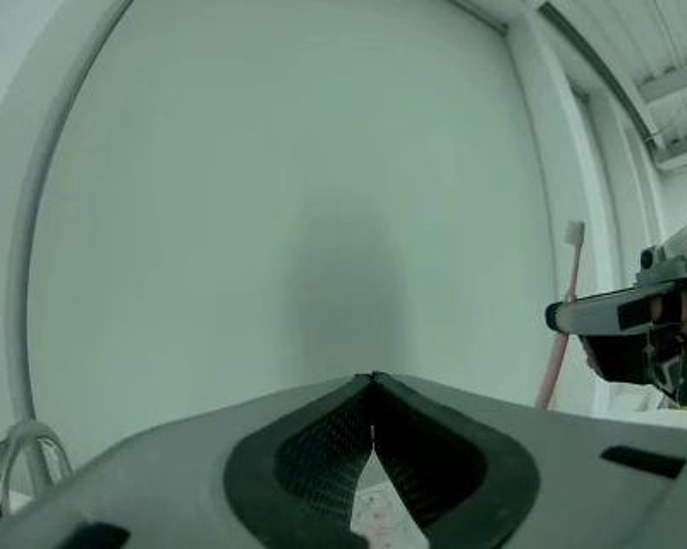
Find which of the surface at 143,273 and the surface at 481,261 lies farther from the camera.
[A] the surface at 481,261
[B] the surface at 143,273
[A]
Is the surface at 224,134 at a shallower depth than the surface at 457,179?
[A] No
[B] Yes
[B]
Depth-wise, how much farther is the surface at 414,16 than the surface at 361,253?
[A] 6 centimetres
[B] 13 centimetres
[B]
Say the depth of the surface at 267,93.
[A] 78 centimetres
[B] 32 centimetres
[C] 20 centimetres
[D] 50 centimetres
[D]
